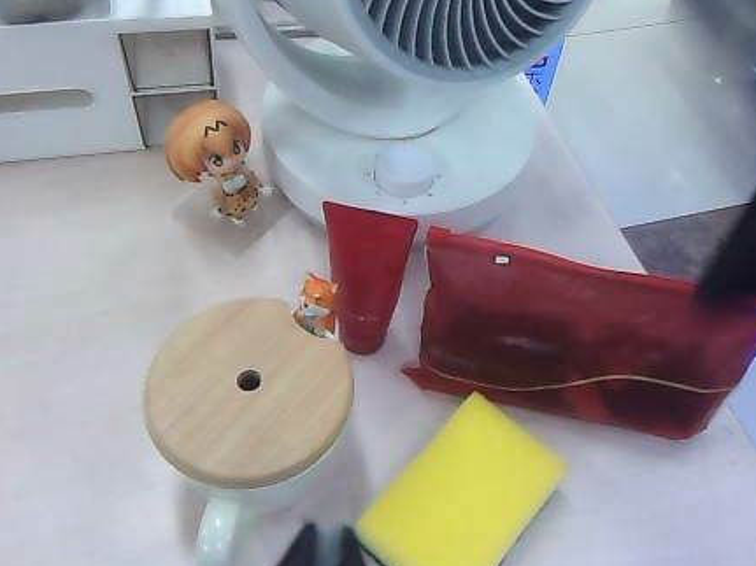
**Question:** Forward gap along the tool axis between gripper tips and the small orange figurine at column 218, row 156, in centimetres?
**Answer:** 40.2 centimetres

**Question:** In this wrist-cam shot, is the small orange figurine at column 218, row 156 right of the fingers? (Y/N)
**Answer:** N

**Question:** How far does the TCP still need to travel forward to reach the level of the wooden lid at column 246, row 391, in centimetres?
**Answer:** 24.2 centimetres

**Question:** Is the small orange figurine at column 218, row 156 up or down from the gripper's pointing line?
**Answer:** Down

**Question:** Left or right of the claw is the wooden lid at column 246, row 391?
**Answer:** Left

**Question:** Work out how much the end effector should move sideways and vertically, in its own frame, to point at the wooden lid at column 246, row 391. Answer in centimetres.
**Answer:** 7.3 centimetres to the left; 19.4 centimetres down

